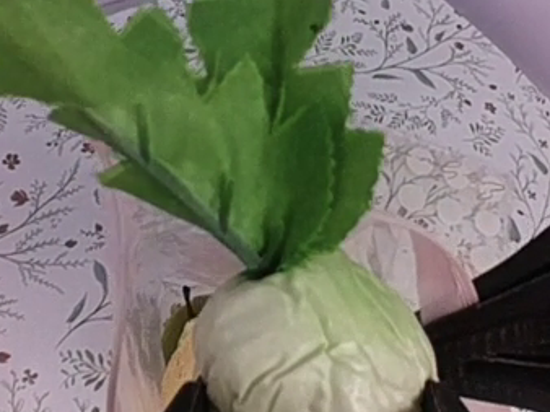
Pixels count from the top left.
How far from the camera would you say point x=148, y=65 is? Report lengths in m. 0.074
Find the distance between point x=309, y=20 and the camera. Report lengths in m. 0.082
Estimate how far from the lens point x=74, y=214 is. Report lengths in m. 0.457
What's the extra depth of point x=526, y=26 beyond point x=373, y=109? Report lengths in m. 0.109
